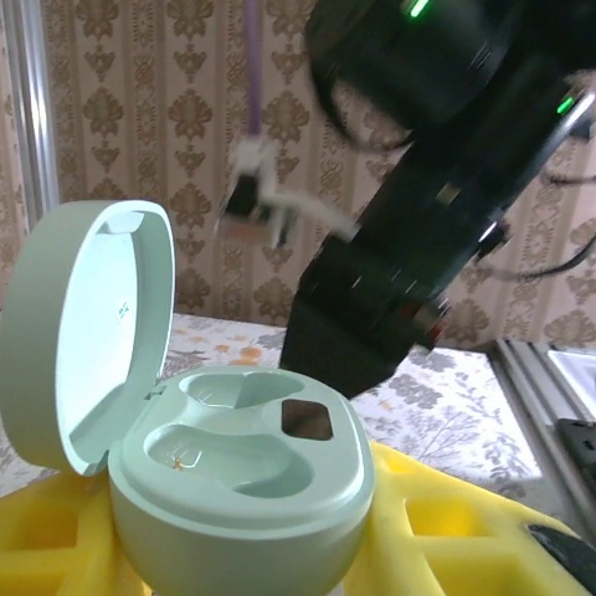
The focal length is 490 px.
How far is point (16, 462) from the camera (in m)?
0.428
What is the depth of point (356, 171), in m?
0.671
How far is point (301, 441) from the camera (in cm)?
7.3
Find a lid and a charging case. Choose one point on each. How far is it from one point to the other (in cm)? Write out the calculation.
Lid: pixel (85, 325), depth ≈ 7.7 cm
Charging case: pixel (230, 505), depth ≈ 5.7 cm
Offset across the image ≈ 3.1 cm
Depth offset = 7.7 − 5.7 = 2.0 cm
Distance = √(offset across the image² + depth offset²) = √(3.1² + 2.0²) = 3.7 cm
